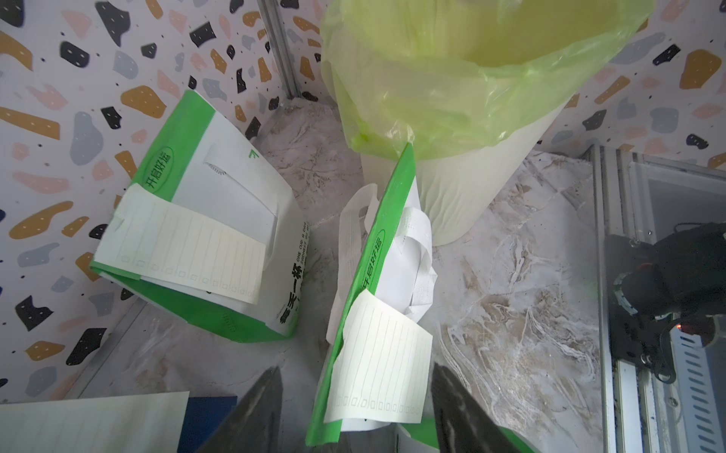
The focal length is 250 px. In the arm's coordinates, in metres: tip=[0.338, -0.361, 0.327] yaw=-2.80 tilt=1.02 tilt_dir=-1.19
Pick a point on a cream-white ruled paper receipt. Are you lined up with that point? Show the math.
Cream-white ruled paper receipt: at (379, 357)
Where the gripper would land, going straight down: (366, 388)
Error right in the image ≈ 0.008 m
Error up in the image ≈ 0.016 m
Image right, in the arm's axes = (cos(yaw), sin(yaw)) = (cos(-2.80), sin(-2.80)) = (-0.942, -0.335)
Image up, in the arm's axes = (-sin(yaw), cos(yaw)) = (0.335, -0.942)
Move = error right × image right + error up × image up = 0.008 × (-0.942, -0.335) + 0.016 × (0.335, -0.942) = (-0.002, -0.018) m
Target = tip + move = (0.338, -0.361) + (-0.002, -0.018) = (0.336, -0.379) m
Length of the move = √((-0.002)² + (-0.018)²) = 0.018 m
Lined up (within 0.02 m)? 0.018 < 0.02, so yes
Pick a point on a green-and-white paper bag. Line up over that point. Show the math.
Green-and-white paper bag: at (373, 251)
Where the gripper would land, going straight down: (366, 388)
Error right in the image ≈ 0.007 m
Error up in the image ≈ 0.073 m
Image right, in the arm's axes = (cos(yaw), sin(yaw)) = (cos(-2.80), sin(-2.80)) = (-0.942, -0.335)
Image up, in the arm's axes = (-sin(yaw), cos(yaw)) = (0.335, -0.942)
Move = error right × image right + error up × image up = 0.007 × (-0.942, -0.335) + 0.073 × (0.335, -0.942) = (0.018, -0.071) m
Target = tip + move = (0.338, -0.361) + (0.018, -0.071) = (0.356, -0.432) m
Length of the move = √(0.018² + (-0.071)²) = 0.073 m
Lined up to begin with (within 0.02 m)? 0.073 ≥ 0.02, so no
